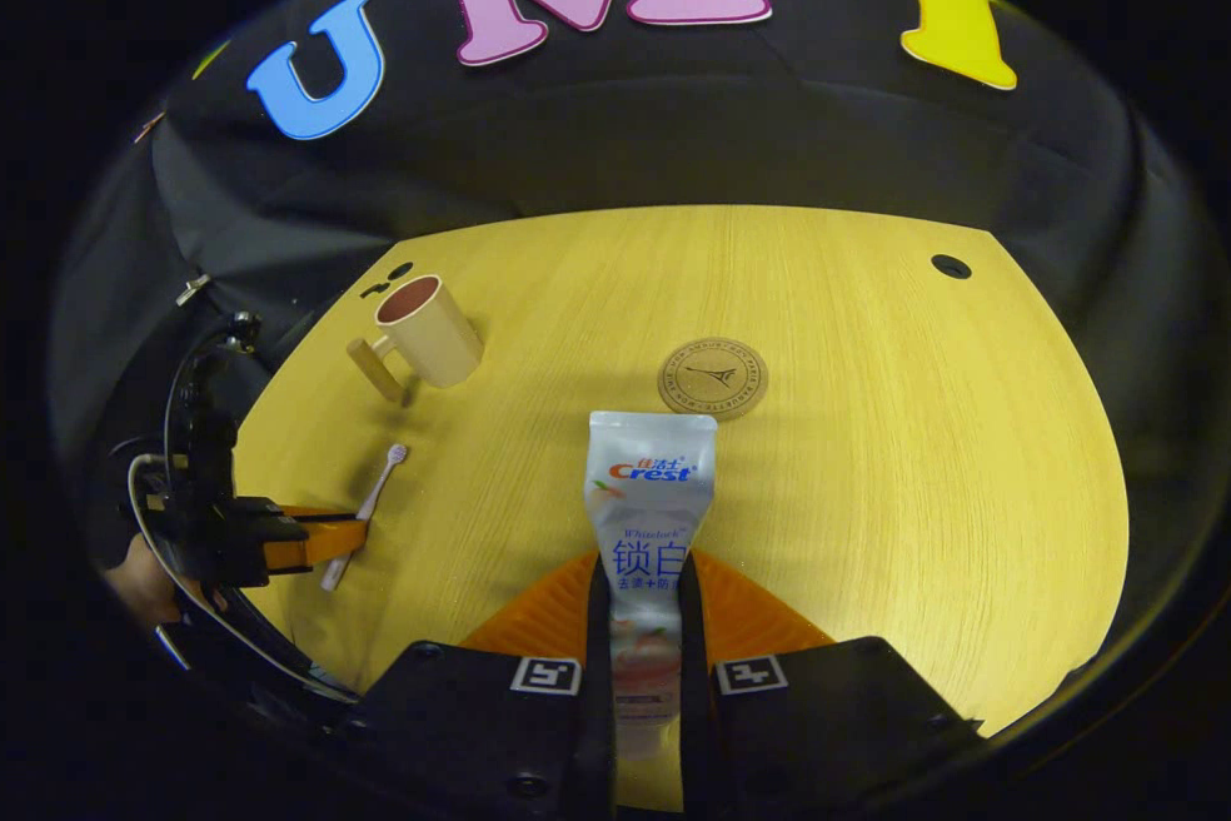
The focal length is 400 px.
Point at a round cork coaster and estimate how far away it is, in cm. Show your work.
Location: (712, 372)
Opposite edges: (662, 367), (766, 387)
Size in pixels = sqrt((766 - 662)^2 + (387 - 367)^2) = 106 px
Physical size ≈ 9.3 cm
Depth = focal length * physical size / size in pixels = 400 * 9.3 / 106 = 35.1 cm
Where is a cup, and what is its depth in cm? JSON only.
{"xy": [423, 324], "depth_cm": 33.0}
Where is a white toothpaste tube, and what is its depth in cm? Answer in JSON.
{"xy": [646, 466], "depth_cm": 13.0}
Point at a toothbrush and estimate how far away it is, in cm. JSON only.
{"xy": [395, 453], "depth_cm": 33.8}
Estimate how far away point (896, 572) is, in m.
0.19
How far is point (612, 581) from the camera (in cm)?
11.5
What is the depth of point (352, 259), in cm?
69.2
